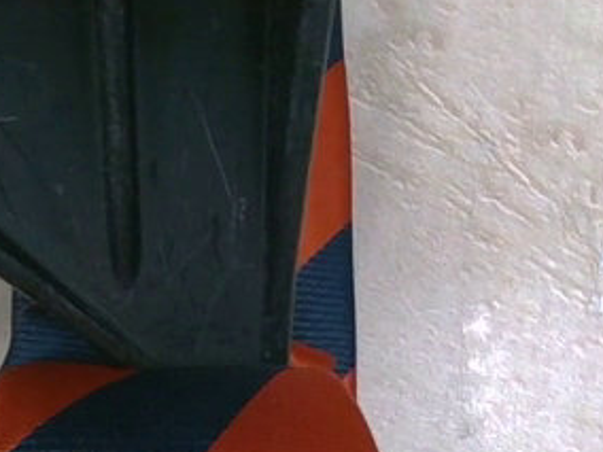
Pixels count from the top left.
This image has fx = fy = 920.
Guess how far point <66, 433> is from the lens. Reply in plain English. -> 102 millimeters or so.
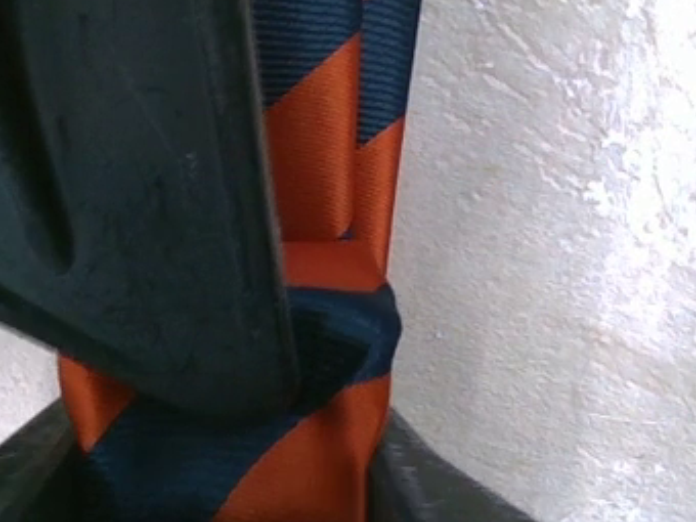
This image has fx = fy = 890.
Guess how far point <408, 58> is from the lens. Reply in plain English. -> 133 millimeters or so.
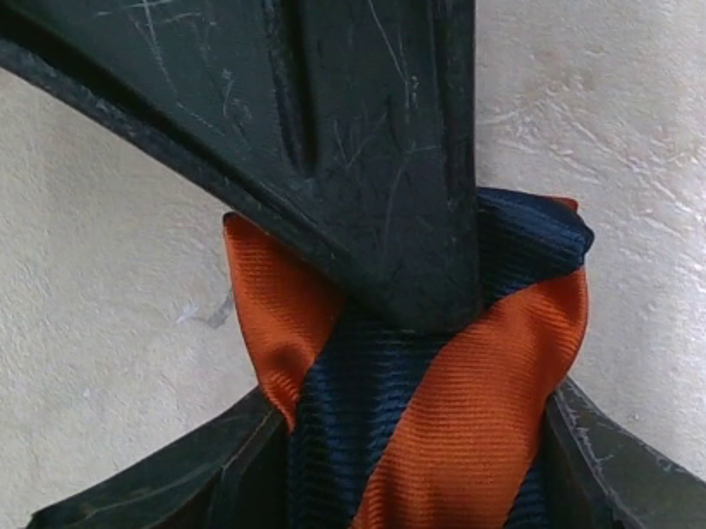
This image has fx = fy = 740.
Guess how far point <114, 24> is from the lens. Reply in plain English. -> 94 millimeters or so.
